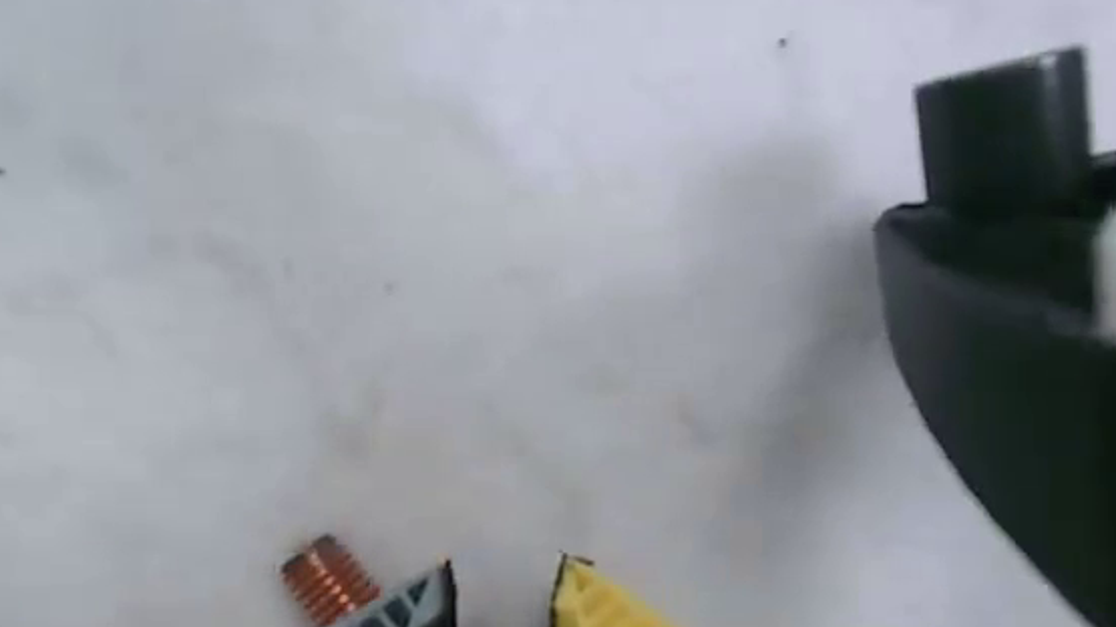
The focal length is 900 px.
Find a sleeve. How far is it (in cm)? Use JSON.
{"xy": [1004, 135], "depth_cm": 11.4}
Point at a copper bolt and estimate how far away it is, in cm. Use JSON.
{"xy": [322, 581], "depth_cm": 13.9}
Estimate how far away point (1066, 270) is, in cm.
10.4
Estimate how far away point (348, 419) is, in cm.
14.4
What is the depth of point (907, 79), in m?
0.15
